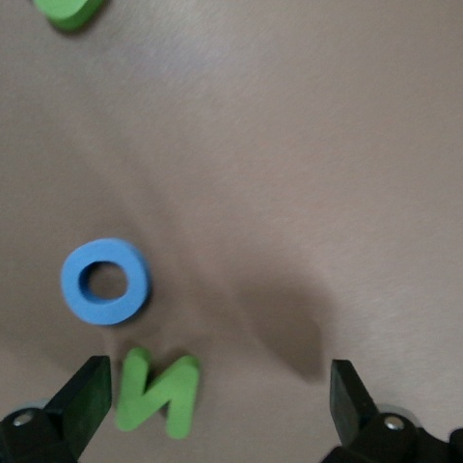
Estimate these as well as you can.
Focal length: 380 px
**to get to the small green letter seen at (69,14), which way does the gripper go and how far on each axis
(in cm)**
Go 5.3 centimeters to the left, 14.4 centimeters up and 1.8 centimeters back.

